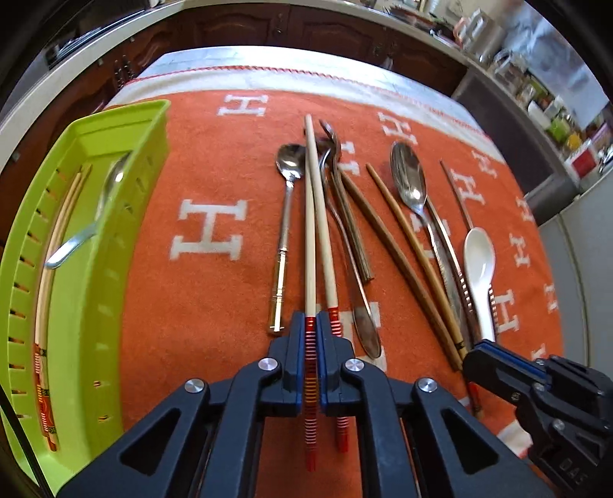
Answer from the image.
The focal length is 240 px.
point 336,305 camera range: 13 cm
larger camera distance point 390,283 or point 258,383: point 390,283
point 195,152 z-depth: 16 cm
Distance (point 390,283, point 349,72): 34 cm
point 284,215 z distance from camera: 15 cm
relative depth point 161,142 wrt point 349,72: -15 cm
